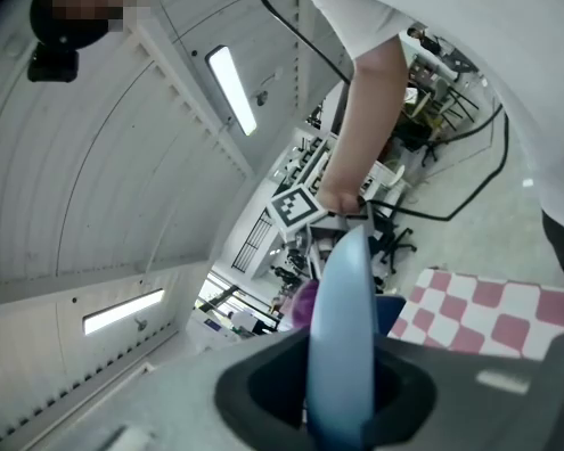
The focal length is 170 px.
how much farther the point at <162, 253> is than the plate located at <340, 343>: 2.4 m
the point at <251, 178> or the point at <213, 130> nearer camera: the point at <213, 130>
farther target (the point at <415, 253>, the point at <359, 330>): the point at <415, 253>
